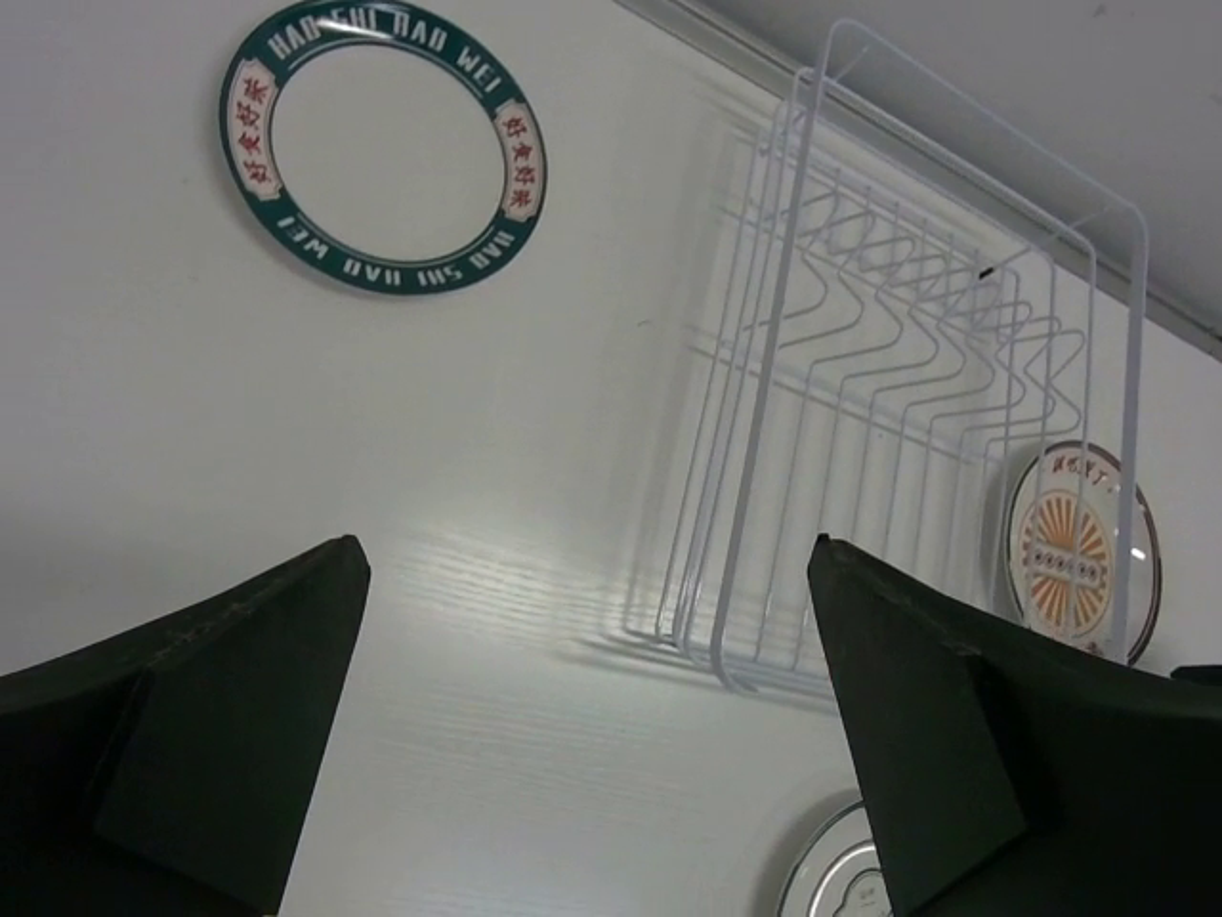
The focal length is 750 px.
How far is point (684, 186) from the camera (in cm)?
52.4
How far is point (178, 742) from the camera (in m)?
0.085
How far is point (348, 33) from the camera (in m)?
0.430
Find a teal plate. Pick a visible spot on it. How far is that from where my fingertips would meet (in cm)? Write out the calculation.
Where the fingertips would meet: at (584, 552), depth ≈ 14.9 cm
Teal plate: at (384, 151), depth ≈ 43.3 cm
Forward = object depth - fingertip depth = 43.3 - 14.9 = 28.4 cm
Right of the fingertips ≈ -12.9 cm
Down from the fingertips ≈ -19.7 cm
Distance = √(forward² + right² + down²) = √(28.4² + (-12.9)² + (-19.7)²) = 36.9 cm
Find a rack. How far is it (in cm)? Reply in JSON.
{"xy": [898, 325], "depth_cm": 59.5}
